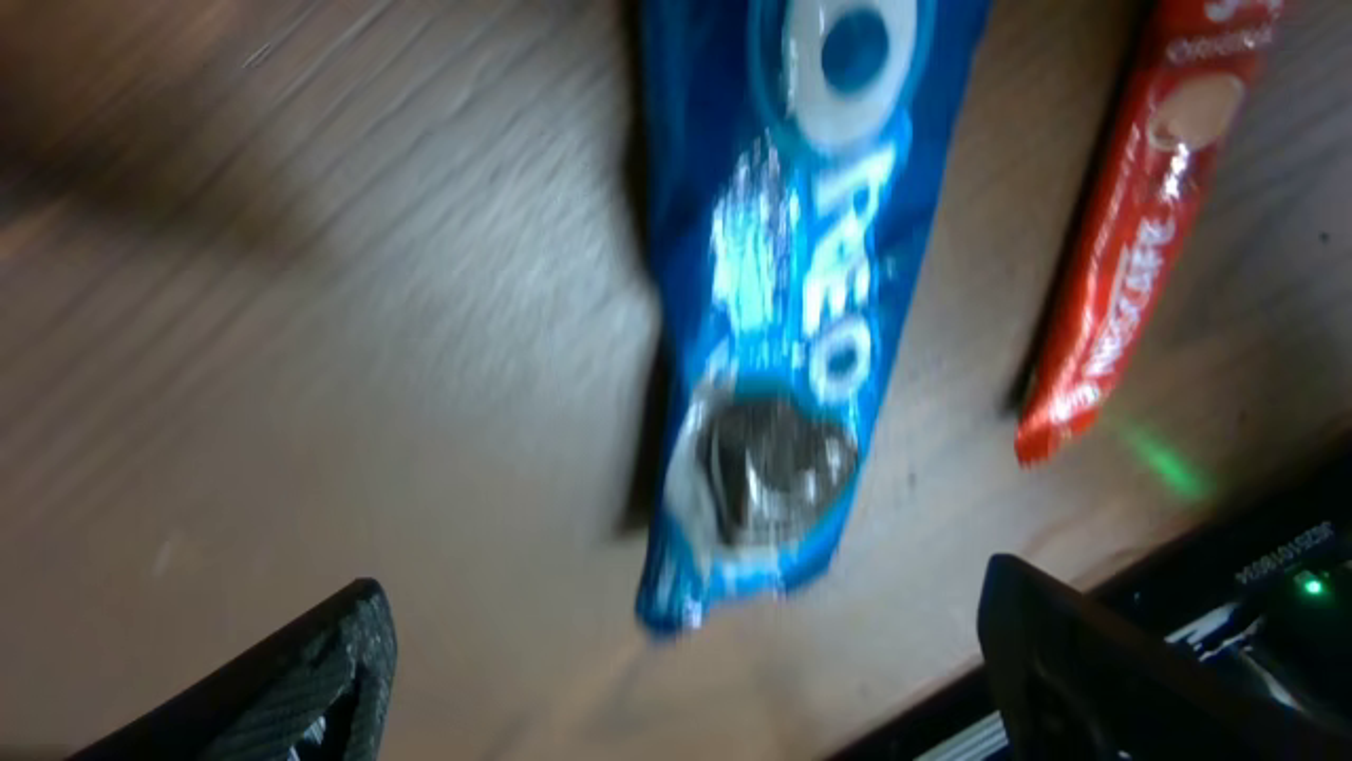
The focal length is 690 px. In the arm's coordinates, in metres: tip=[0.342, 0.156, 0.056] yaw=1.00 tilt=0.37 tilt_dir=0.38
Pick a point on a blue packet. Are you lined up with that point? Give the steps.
Blue packet: pixel (799, 87)
Going straight down, the gripper lands at: (577, 364)
Gap right in the picture: about 0.030 m
Gap up in the picture: about 0.061 m
Picture right, in the arm's axes = (cos(yaw), sin(yaw)) = (cos(1.00), sin(1.00)) = (0.540, 0.841)
Picture up, in the arm's axes = (-sin(yaw), cos(yaw)) = (-0.841, 0.540)
Move = gap right * picture right + gap up * picture up = 0.030 * (0.540, 0.841) + 0.061 * (-0.841, 0.540) = (-0.035, 0.058) m
Goal = tip + move = (0.342, 0.156) + (-0.035, 0.058) = (0.307, 0.214) m
Length of the move = sqrt((-0.035)^2 + 0.058^2) = 0.068 m
Lined up (within 0.02 m)? 0.068 >= 0.02, so no
